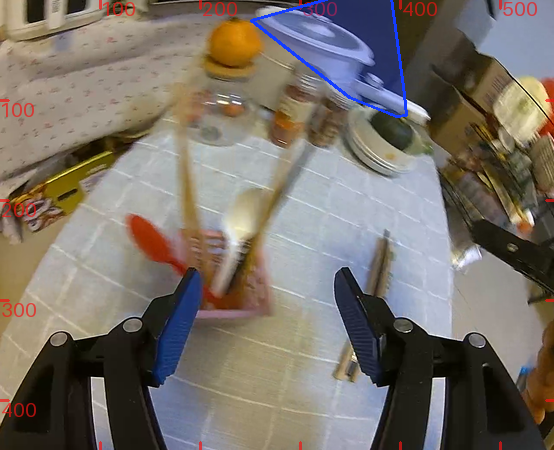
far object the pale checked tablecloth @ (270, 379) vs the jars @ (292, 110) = The jars.
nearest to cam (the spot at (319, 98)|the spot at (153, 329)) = The spot at (153, 329).
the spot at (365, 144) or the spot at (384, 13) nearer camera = The spot at (365, 144).
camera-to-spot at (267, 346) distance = 11.4 inches.
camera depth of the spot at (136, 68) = 17.4 inches.
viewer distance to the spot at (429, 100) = 46.4 inches.
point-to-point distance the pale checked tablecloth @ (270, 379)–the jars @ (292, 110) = 15.0 inches.
